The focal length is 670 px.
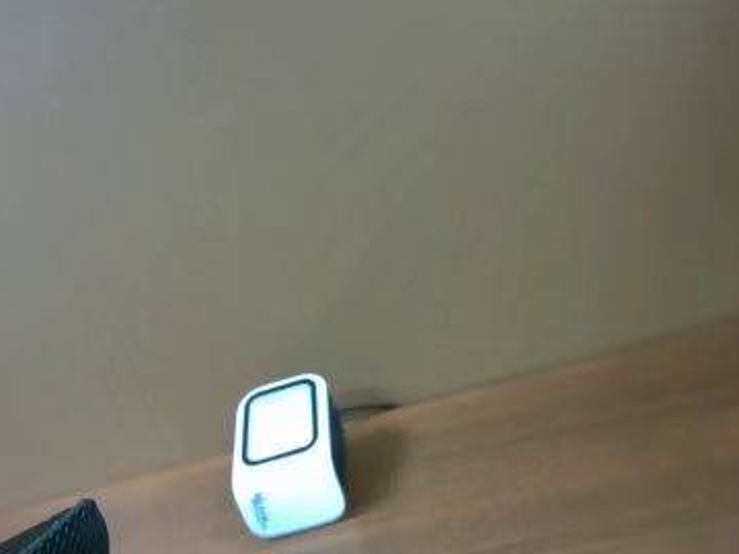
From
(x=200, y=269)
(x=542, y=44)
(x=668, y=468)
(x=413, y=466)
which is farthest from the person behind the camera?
(x=200, y=269)

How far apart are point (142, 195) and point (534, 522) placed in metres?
0.446

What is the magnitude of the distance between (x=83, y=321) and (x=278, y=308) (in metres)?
0.197

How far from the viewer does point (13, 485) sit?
77.7cm

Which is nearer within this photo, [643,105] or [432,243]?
[643,105]

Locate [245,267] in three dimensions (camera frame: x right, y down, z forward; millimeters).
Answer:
(-118, -8, 655)

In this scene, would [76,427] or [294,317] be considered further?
[76,427]

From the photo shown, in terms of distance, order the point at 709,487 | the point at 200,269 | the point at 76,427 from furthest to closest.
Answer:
the point at 76,427
the point at 200,269
the point at 709,487

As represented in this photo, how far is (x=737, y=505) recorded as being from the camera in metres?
0.429

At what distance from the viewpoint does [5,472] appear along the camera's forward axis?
2.531 feet

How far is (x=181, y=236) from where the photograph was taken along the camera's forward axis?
648mm

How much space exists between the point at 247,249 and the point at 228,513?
249 millimetres

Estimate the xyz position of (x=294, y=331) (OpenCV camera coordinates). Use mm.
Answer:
(-73, 55, 677)

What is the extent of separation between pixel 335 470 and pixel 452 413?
0.149m

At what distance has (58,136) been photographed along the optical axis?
62.0 centimetres

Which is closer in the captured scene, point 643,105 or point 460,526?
point 460,526

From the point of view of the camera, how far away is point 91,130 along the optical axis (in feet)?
2.021

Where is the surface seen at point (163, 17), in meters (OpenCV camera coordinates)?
(-0.169, -0.215, 0.575)

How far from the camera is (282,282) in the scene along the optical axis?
658mm

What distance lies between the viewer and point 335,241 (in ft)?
2.091

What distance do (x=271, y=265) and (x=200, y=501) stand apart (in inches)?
9.57

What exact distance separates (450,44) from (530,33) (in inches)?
2.66

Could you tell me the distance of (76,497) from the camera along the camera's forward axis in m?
0.761
